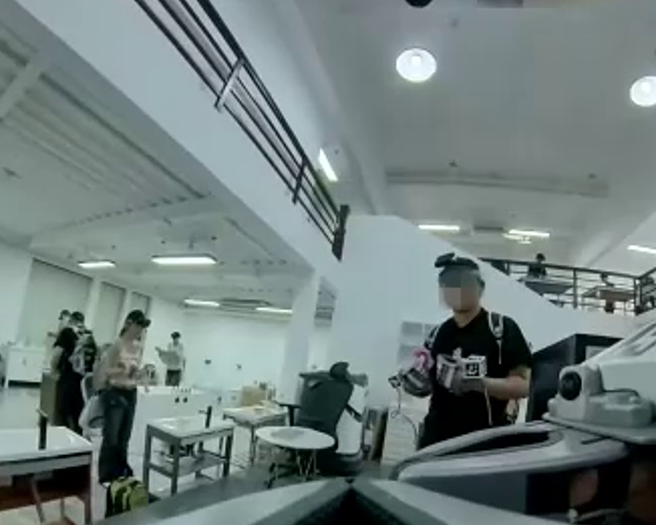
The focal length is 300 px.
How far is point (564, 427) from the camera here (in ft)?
0.443

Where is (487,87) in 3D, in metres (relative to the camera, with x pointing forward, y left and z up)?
(4.728, -2.650, 3.131)

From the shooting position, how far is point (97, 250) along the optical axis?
530.4cm

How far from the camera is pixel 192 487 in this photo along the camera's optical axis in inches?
77.52

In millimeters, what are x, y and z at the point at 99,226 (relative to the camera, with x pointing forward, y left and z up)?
(3876, 3199, 631)

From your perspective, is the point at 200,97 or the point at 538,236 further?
the point at 538,236

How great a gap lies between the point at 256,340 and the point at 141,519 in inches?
226.62

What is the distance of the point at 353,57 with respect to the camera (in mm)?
4711

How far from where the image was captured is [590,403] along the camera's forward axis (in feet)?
0.409

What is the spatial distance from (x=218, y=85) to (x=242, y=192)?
102.5 centimetres

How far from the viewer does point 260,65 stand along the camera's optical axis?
10.771ft

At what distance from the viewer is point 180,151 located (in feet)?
6.689

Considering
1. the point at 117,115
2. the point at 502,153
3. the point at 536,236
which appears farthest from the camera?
the point at 536,236

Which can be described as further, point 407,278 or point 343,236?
point 343,236

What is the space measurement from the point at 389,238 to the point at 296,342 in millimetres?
2251

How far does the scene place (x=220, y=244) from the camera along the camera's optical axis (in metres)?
4.460

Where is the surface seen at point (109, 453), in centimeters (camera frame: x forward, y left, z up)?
(210.8, 204.1, -162.2)

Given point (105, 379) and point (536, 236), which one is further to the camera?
point (536, 236)

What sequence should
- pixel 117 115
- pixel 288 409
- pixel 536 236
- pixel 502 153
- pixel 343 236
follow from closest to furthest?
pixel 117 115 → pixel 288 409 → pixel 343 236 → pixel 502 153 → pixel 536 236

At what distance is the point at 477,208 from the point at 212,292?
7143mm

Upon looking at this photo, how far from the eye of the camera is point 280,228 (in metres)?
3.204

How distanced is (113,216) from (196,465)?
132.31 inches

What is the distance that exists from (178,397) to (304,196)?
396.9 centimetres
